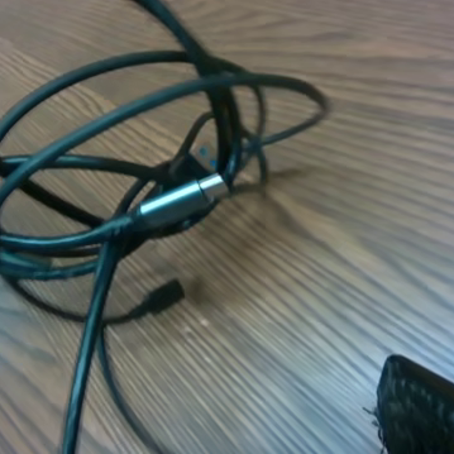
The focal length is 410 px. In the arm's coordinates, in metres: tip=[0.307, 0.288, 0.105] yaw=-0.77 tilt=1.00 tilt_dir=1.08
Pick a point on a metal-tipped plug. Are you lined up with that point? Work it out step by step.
Metal-tipped plug: at (166, 209)
Going straight down, the gripper lands at: (281, 413)
Offset right in the image: about -0.024 m
Offset up in the image: about 0.072 m
Image right, in the arm's axes = (cos(yaw), sin(yaw)) = (cos(-0.77), sin(-0.77)) = (0.718, -0.696)
Image up, in the arm's axes = (-sin(yaw), cos(yaw)) = (0.696, 0.718)
Move = offset right * image right + offset up * image up = -0.024 * (0.718, -0.696) + 0.072 * (0.696, 0.718) = (0.033, 0.068) m
Goal = tip + move = (0.307, 0.288) + (0.033, 0.068) = (0.340, 0.356) m
Distance to move = sqrt(0.033^2 + 0.068^2) = 0.076 m
Lined up (within 0.02 m)? 0.076 >= 0.02, so no
